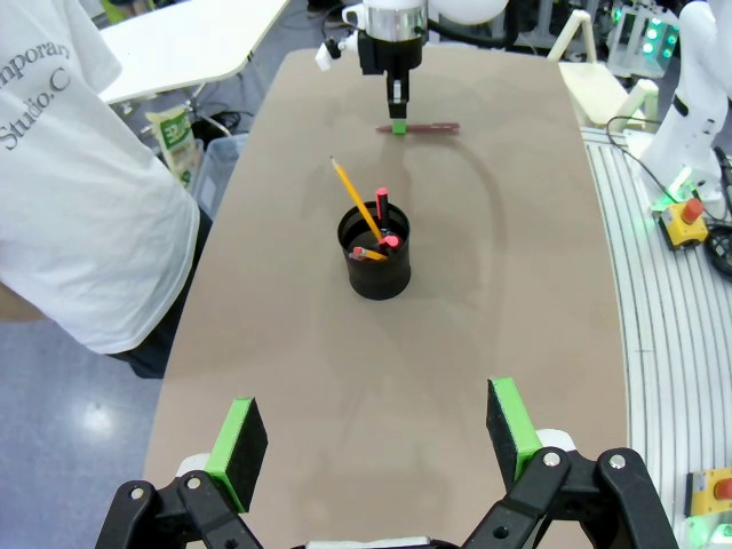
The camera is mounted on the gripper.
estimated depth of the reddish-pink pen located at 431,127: 0.663 metres
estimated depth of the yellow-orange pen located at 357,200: 0.458 metres
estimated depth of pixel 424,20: 0.491 metres
